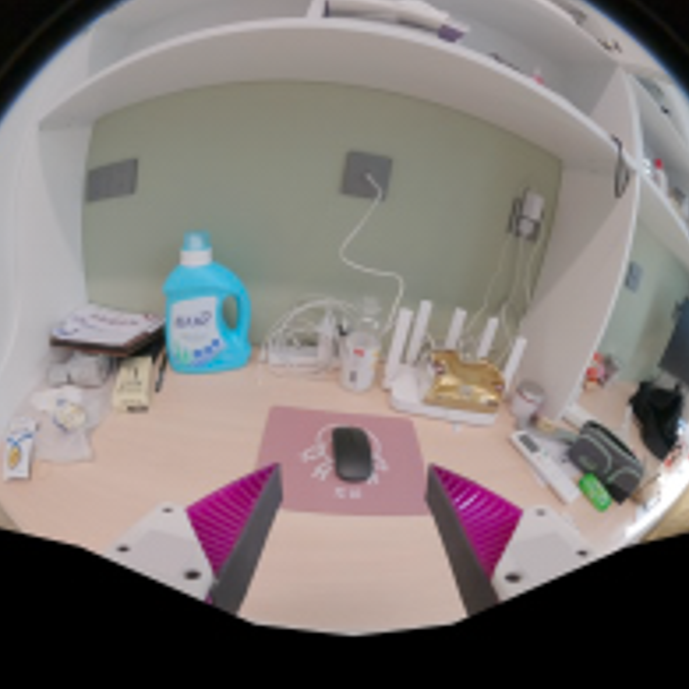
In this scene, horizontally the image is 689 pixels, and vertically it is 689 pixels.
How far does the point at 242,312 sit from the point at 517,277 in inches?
24.99

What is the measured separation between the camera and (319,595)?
0.851 feet

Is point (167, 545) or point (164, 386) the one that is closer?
point (167, 545)

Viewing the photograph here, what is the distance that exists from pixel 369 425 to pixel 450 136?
1.970ft

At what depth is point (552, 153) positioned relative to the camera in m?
0.492

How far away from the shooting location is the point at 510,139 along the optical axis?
0.494 m

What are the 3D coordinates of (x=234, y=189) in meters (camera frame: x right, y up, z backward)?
(-0.221, 0.314, -0.538)

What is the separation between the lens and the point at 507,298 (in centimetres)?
68.2

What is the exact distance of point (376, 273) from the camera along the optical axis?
644 mm

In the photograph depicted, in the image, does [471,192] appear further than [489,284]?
No

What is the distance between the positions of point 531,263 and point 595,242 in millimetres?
200

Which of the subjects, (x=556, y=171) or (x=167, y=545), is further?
(x=556, y=171)

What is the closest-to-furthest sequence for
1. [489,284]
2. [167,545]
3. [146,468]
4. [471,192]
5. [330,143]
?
1. [167,545]
2. [146,468]
3. [330,143]
4. [471,192]
5. [489,284]

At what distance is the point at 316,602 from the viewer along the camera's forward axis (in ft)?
0.822

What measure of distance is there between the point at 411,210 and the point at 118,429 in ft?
2.267

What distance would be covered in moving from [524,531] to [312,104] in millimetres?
670

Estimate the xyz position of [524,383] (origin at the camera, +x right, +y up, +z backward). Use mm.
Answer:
(399, -83, -600)

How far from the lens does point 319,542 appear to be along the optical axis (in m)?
0.326

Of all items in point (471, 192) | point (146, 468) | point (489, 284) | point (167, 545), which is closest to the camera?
point (167, 545)

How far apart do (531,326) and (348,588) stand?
69.9 cm

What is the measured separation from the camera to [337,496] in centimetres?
39.3

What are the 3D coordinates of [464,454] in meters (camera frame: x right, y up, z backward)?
(0.212, -0.193, -0.495)

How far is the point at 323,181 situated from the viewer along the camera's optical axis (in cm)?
54.5
